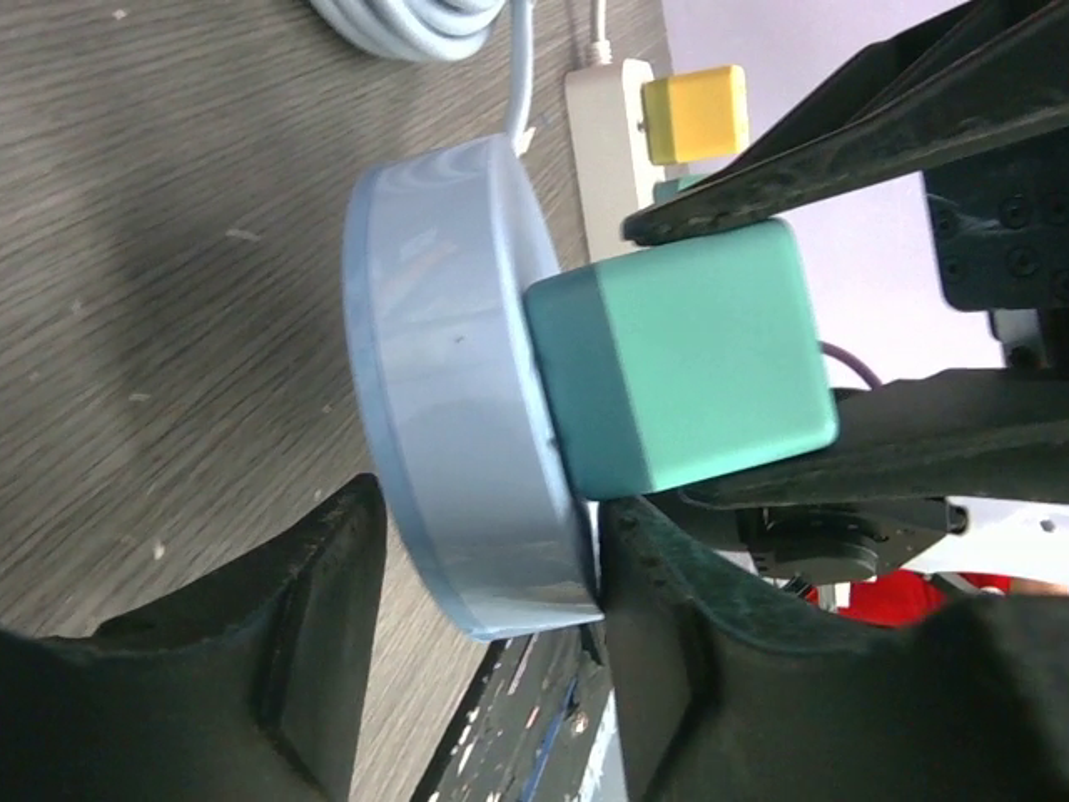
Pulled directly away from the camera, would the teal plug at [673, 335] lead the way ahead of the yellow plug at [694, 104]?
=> no
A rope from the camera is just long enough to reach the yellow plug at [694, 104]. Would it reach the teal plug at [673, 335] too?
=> yes
